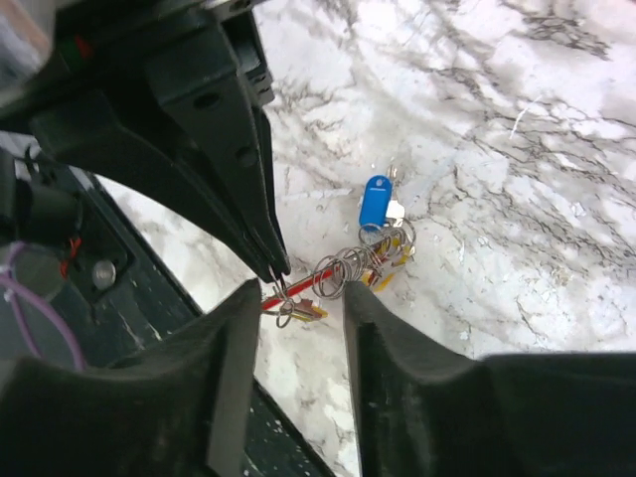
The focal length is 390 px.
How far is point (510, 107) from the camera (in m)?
0.305
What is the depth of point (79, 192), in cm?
42.8
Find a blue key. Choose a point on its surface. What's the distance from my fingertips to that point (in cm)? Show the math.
Where the fingertips would meet: at (301, 288), depth ≈ 14.9 cm
Blue key: at (379, 188), depth ≈ 30.8 cm
Forward = object depth - fingertip depth = 30.8 - 14.9 = 15.9 cm
Right of the fingertips ≈ 5.3 cm
Down from the fingertips ≈ -5.9 cm
Total distance = √(forward² + right² + down²) = √(15.9² + 5.3² + (-5.9)²) = 17.8 cm
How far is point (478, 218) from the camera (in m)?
0.301
